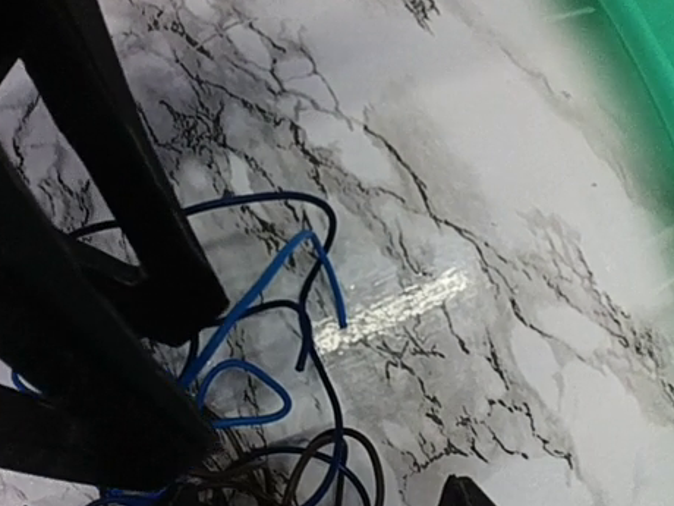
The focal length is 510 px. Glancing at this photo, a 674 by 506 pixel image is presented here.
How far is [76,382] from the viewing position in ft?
0.15

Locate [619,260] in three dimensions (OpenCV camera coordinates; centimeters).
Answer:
(9.4, 0.2, 15.1)

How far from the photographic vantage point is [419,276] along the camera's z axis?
143mm

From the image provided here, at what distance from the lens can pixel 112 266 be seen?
8.6cm

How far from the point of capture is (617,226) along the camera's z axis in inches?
6.05

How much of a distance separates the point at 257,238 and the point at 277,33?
0.229ft

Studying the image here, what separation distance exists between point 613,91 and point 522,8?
0.05 metres

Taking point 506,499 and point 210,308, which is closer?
point 210,308

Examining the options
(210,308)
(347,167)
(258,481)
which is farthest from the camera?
(347,167)

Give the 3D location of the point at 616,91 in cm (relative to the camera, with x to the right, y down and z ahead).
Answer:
(10.6, -6.1, 16.6)

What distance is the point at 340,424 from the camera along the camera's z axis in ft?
0.43

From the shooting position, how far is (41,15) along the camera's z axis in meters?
0.06

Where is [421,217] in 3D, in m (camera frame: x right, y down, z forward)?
(0.025, -0.010, 0.146)

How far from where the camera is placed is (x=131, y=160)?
7.3 centimetres

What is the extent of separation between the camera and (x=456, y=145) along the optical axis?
0.501 ft

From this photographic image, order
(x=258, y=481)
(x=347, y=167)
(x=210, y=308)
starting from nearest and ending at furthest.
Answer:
(x=210, y=308) → (x=258, y=481) → (x=347, y=167)

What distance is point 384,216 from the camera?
0.14 m

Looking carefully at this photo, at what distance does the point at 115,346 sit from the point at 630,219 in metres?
0.17

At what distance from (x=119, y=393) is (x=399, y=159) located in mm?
117

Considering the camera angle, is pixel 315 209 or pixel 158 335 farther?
pixel 315 209

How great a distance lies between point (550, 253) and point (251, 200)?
3.64 inches

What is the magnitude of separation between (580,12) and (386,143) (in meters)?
0.11

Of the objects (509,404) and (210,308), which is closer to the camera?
(210,308)
